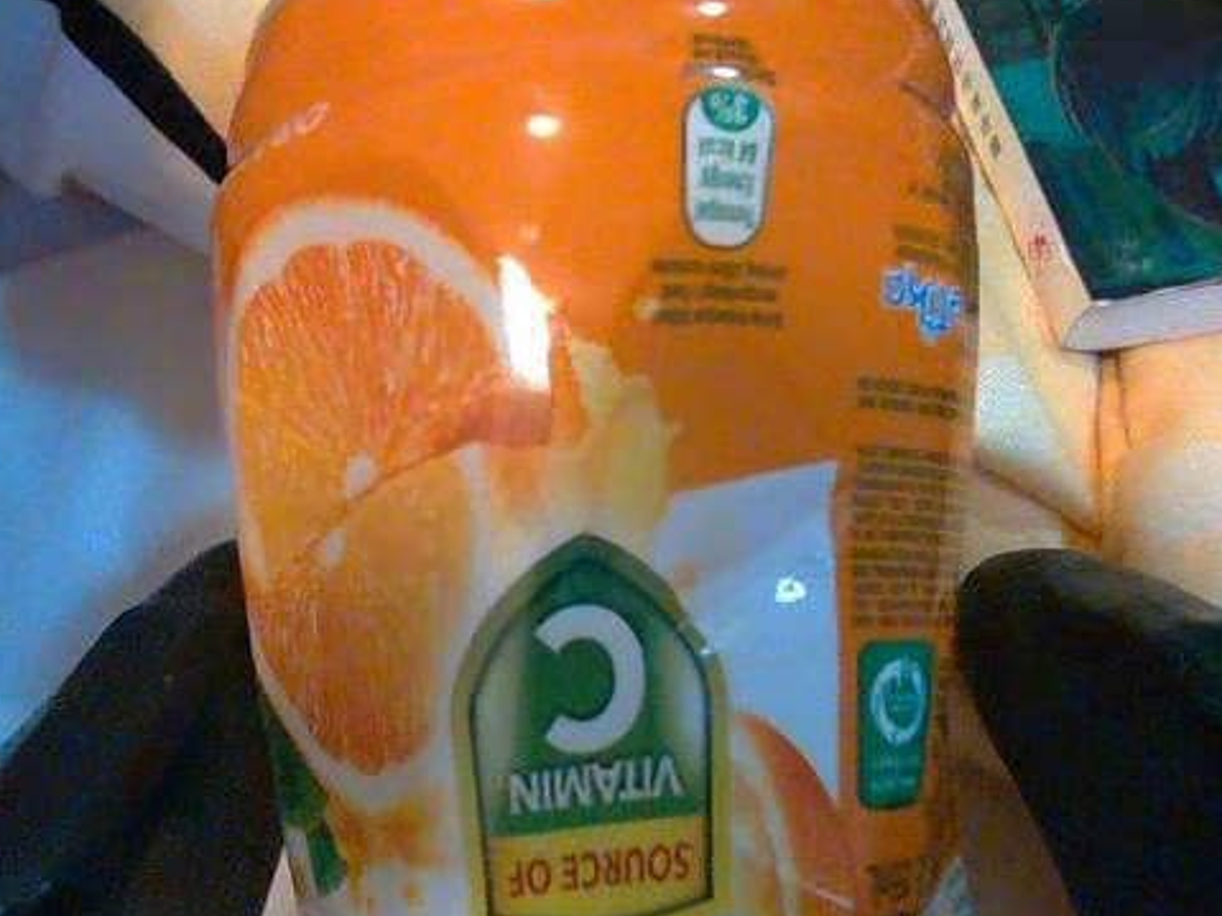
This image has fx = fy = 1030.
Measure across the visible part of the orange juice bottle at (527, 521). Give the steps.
True size ≈ 5.4 cm
Edges: (240, 561), (968, 462)
Size in the image = sqrt((968 - 240)^2 + (561 - 462)^2) = 735 px
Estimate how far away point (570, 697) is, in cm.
6.4
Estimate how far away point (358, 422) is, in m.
0.07
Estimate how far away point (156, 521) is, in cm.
13.2
